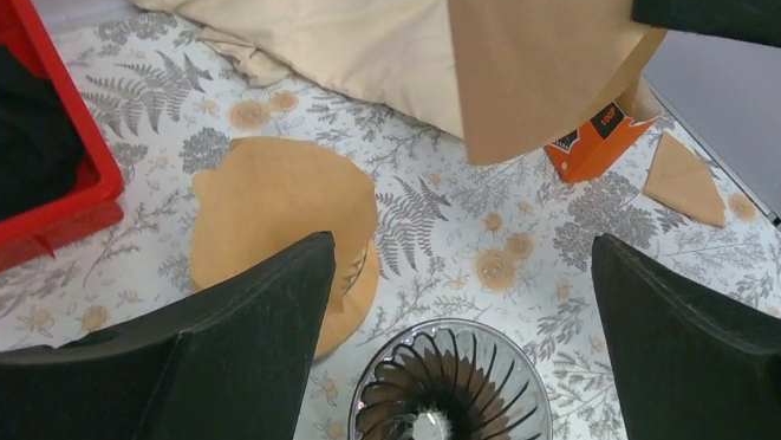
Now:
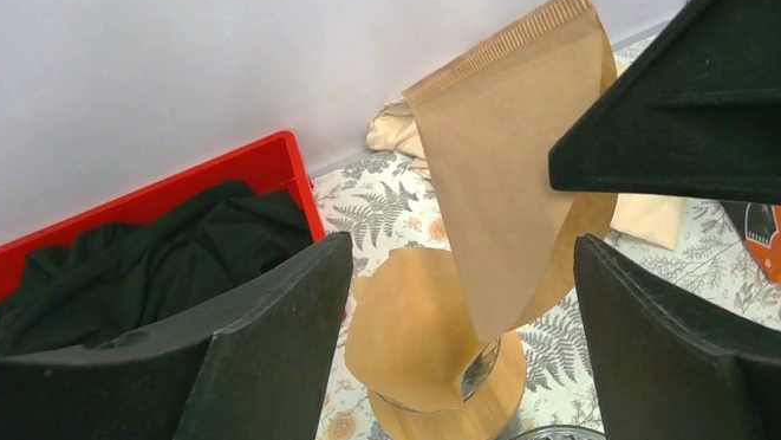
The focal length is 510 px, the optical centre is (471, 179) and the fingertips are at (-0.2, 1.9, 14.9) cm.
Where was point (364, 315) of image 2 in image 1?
[208, 215]
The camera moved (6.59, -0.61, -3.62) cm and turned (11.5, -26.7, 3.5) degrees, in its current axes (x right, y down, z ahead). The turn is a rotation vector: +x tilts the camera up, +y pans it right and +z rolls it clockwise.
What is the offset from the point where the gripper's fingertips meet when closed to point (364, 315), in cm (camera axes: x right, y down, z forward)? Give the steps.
Match in image 1: (208, 215)
Lens distortion: small
Corrected for the turn = (208, 215) rotated by (-11.5, 26.7, -3.5) degrees = (468, 320)
Disparity in x = 468 - 364 = 104 px
Pixels from centre = 468 - 471 = -3 px
Depth = (focal length × move right - pixels from centre × move ahead) / disparity = (510 × 6.59 - (-3) × (-3.62)) / 104 = (3360.9 - 10.86) / 104 = 3350.04 / 104 = 32.2 cm
Right of the camera = (x - centre x) × depth / focal length = (364 - 471) × 32.2 / 510 = -6.8 cm
Down from the camera = (y - centre y) × depth / focal length = (315 - 179) × 32.2 / 510 = 8.6 cm
From the fingertips = (right, down, depth) - fingertips = (-6.8, 8.6, 32.2) - (-0.2, 1.9, 14.9) = (-6.6, 6.7, 17.3) cm
Between the fingers? no
